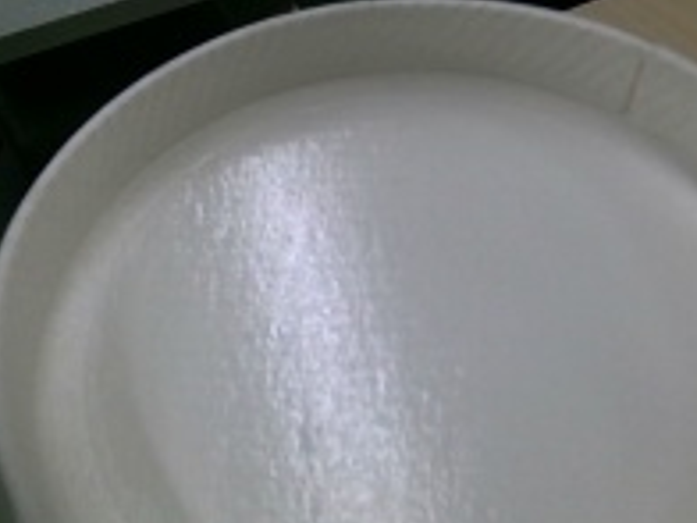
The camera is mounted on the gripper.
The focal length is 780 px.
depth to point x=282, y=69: 4.1 in.
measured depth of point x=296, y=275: 3.5 in.
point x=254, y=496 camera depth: 2.9 in.
